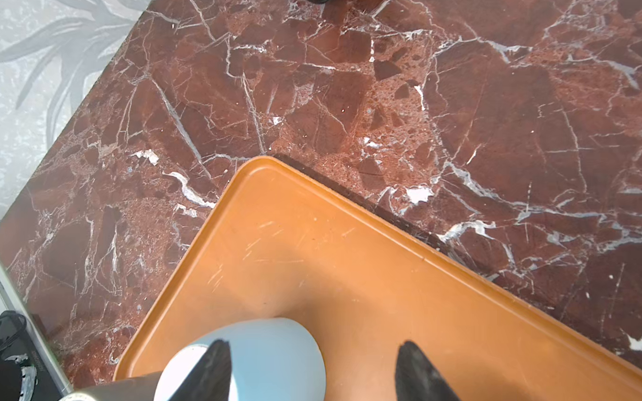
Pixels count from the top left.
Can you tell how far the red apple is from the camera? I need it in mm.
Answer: I'd need a view that shows the red apple, and this one doesn't.
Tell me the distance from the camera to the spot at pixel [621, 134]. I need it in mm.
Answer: 241 mm
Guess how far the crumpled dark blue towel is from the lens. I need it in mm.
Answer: No crumpled dark blue towel in view, so I can't say.
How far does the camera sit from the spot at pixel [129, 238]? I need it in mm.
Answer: 378 mm
